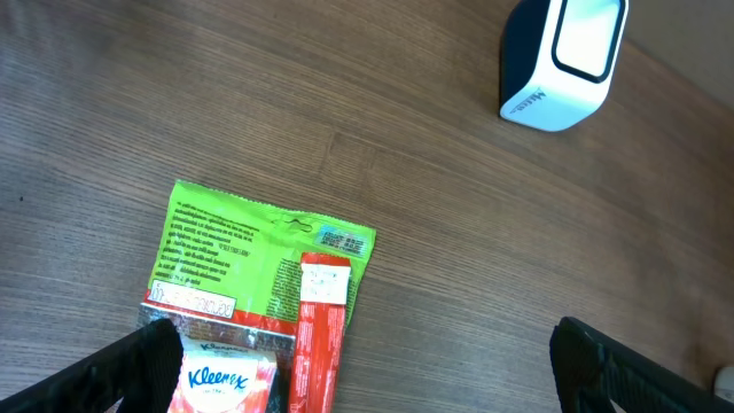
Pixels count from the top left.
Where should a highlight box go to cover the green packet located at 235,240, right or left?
left
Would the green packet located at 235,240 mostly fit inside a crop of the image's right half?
no
